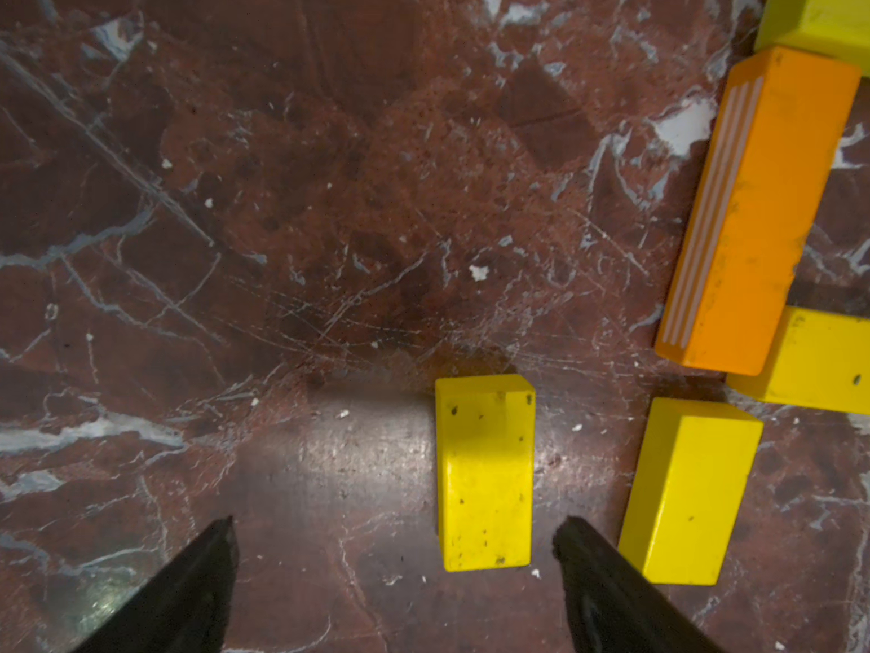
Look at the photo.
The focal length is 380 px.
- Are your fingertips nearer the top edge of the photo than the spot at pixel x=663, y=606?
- yes
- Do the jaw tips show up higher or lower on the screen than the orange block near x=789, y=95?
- lower
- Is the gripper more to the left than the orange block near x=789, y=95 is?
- yes
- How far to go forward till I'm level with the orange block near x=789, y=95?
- 0.060m
